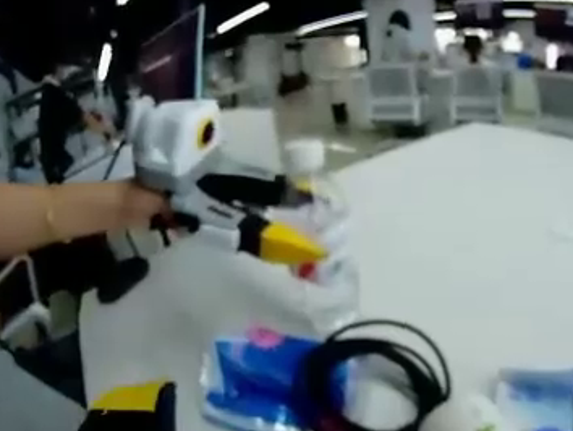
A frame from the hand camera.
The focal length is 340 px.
Can you tell me which is farther away, the light blue packet seen at <547, 402> or pixel <400, 392>?
pixel <400, 392>
